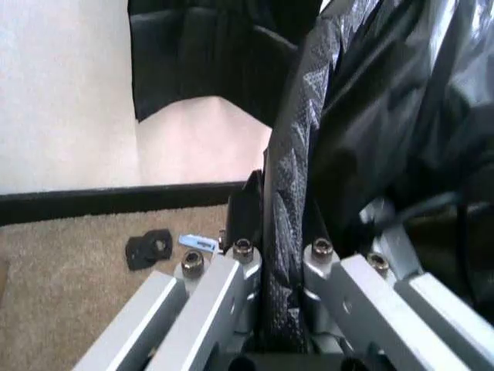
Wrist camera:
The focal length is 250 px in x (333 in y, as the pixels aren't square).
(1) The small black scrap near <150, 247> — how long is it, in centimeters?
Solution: 9.1 centimeters
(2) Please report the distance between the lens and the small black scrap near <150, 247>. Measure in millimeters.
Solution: 506 millimeters
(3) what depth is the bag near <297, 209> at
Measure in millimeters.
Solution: 91 millimeters
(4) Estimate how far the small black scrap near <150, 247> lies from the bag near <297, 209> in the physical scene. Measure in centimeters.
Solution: 47.4 centimeters
